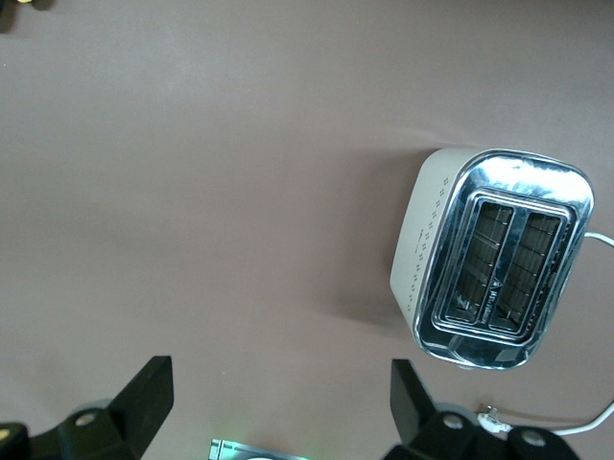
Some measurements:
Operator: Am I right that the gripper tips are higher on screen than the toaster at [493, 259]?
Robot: No.
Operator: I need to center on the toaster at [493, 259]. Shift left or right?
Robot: Right.
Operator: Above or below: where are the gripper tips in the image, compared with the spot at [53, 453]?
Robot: Above.
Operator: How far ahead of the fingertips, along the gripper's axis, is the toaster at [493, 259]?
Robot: 24.4 cm.
